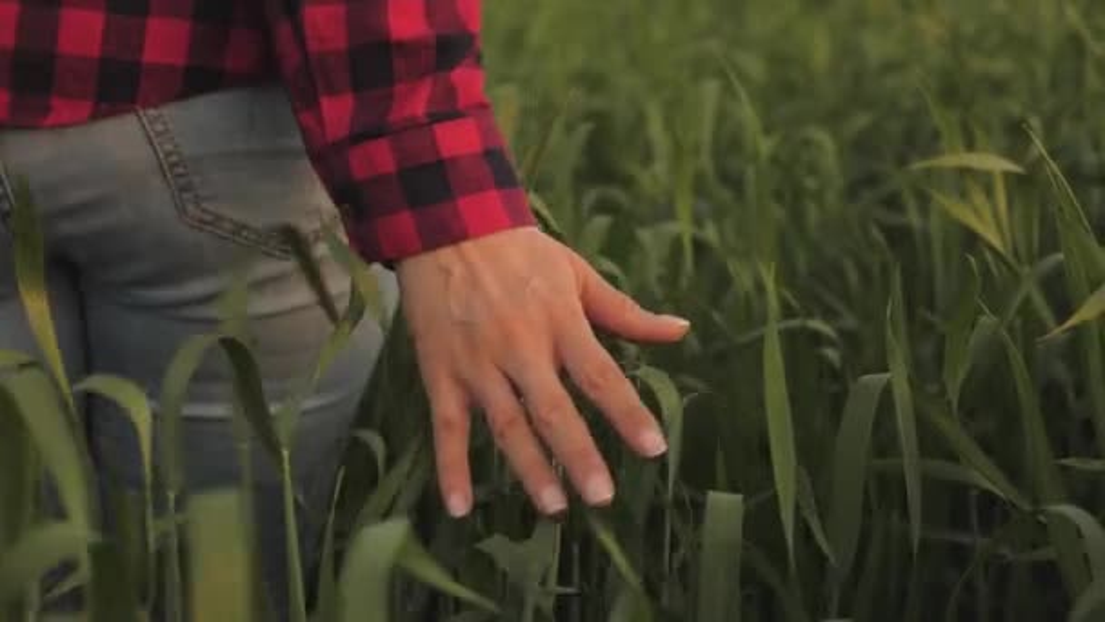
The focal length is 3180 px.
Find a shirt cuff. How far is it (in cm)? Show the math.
Pixel: (428, 188)
Opposite edges: (338, 200), (517, 173)
Apparent size = √((517 - 338)² + (200 - 173)²) = 181 px
Real size ≈ 11.3 cm
Depth = focal length · real size / apparent size = 3180 · 11.3 / 181 = 198.5 cm
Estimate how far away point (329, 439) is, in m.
2.26
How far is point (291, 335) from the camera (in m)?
2.19
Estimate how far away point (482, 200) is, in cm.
197.9
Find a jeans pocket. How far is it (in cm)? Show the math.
Pixel: (240, 168)
Opposite edges: (162, 106), (340, 233)
Apparent size = √((340 - 162)² + (233 - 106)²) = 219 px
Real size ≈ 14.5 cm
Depth = focal length · real size / apparent size = 3180 · 14.5 / 219 = 210.5 cm
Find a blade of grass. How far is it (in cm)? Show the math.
Pixel: (778, 417)
Opposite edges: (767, 271), (793, 566)
Apparent size = √((793 - 767)² + (566 - 271)²) = 296 px
Real size ≈ 18.5 cm
Depth = focal length · real size / apparent size = 3180 · 18.5 / 296 = 198.8 cm
